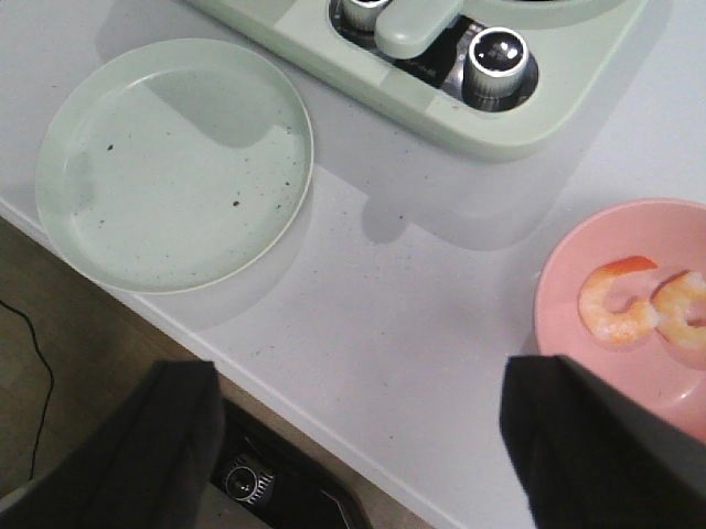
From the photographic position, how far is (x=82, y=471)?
0.077 m

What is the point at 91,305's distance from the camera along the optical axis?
1172 mm

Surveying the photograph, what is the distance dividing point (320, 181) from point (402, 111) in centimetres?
7.5

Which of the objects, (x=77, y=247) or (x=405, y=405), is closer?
(x=405, y=405)

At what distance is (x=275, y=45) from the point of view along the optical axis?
1.161 ft

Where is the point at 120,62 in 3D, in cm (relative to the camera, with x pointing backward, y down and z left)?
(-38.5, -13.3, 16.1)

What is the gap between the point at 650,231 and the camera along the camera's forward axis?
29.9 centimetres

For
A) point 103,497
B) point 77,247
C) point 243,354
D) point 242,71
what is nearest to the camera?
point 103,497

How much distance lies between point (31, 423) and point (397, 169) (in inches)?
42.65

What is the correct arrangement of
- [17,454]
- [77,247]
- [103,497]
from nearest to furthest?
[103,497] < [77,247] < [17,454]

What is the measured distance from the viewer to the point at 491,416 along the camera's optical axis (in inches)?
12.41

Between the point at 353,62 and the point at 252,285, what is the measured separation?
5.96 inches

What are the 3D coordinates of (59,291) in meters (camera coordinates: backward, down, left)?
(-1.188, 0.086, 0.630)

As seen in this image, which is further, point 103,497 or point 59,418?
point 59,418

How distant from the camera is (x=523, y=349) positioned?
1.067 feet

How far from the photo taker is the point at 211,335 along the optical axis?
34.0cm

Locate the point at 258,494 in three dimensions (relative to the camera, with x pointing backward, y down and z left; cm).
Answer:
(-89.0, 39.5, 14.8)

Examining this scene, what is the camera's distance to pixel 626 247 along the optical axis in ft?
1.014

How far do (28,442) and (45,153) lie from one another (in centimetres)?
96.6

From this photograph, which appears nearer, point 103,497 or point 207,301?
point 103,497

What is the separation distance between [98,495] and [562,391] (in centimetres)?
7.4

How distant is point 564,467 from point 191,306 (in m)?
0.297

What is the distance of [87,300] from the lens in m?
1.177
